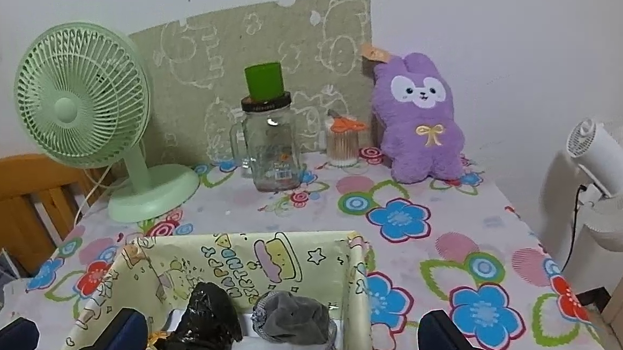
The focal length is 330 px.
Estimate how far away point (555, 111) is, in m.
0.51
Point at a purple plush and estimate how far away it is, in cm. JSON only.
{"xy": [413, 102], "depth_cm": 44.3}
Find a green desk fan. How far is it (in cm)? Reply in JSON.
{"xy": [83, 83], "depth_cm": 32.9}
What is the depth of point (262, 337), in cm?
24.8
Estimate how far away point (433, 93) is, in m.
0.44
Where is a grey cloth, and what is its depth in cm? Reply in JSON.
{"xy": [283, 317], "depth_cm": 21.8}
